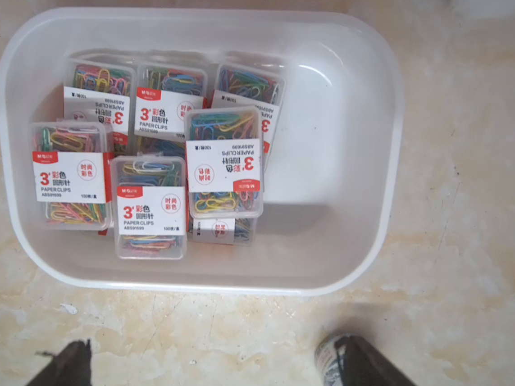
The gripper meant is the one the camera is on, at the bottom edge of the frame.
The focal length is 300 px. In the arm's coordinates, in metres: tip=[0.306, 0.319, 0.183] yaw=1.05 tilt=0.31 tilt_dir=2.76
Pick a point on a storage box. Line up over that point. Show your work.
Storage box: pixel (381, 145)
Where the gripper would land: (223, 229)
Offset right in the image ≈ 0.103 m
Offset up in the image ≈ 0.062 m
Image right, in the arm's axes = (cos(yaw), sin(yaw)) = (cos(1.05), sin(1.05)) = (0.498, 0.867)
Image up, in the arm's axes = (-sin(yaw), cos(yaw)) = (-0.867, 0.498)
Move = offset right * image right + offset up * image up = 0.103 * (0.498, 0.867) + 0.062 * (-0.867, 0.498) = (-0.002, 0.120) m
New position = tip + move = (0.306, 0.319) + (-0.002, 0.120) = (0.304, 0.439) m
Length of the move = sqrt((-0.002)^2 + 0.120^2) = 0.120 m
Lined up before moving (within 0.02 m)? 0.120 >= 0.02, so no
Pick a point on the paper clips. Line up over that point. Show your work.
Paper clips: pixel (150, 206)
Where the gripper would land: (223, 229)
Offset right in the image ≈ -0.050 m
Offset up in the image ≈ 0.022 m
Image right, in the arm's axes = (cos(yaw), sin(yaw)) = (cos(1.05), sin(1.05)) = (0.498, 0.867)
Image up, in the arm's axes = (-sin(yaw), cos(yaw)) = (-0.867, 0.498)
Move = offset right * image right + offset up * image up = -0.050 * (0.498, 0.867) + 0.022 * (-0.867, 0.498) = (-0.044, -0.032) m
New position = tip + move = (0.306, 0.319) + (-0.044, -0.032) = (0.262, 0.287) m
Length of the move = sqrt((-0.044)^2 + (-0.032)^2) = 0.054 m
Lined up before moving (within 0.02 m)? 0.054 >= 0.02, so no
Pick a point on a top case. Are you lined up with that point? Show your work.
Top case: pixel (225, 160)
Where the gripper would land: (223, 229)
Offset right in the image ≈ 0.001 m
Offset up in the image ≈ 0.052 m
Image right, in the arm's axes = (cos(yaw), sin(yaw)) = (cos(1.05), sin(1.05)) = (0.498, 0.867)
Image up, in the arm's axes = (-sin(yaw), cos(yaw)) = (-0.867, 0.498)
Move = offset right * image right + offset up * image up = 0.001 * (0.498, 0.867) + 0.052 * (-0.867, 0.498) = (-0.045, 0.027) m
New position = tip + move = (0.306, 0.319) + (-0.045, 0.027) = (0.261, 0.346) m
Length of the move = sqrt((-0.045)^2 + 0.027^2) = 0.052 m
Lined up (within 0.02 m)? 0.052 >= 0.02, so no
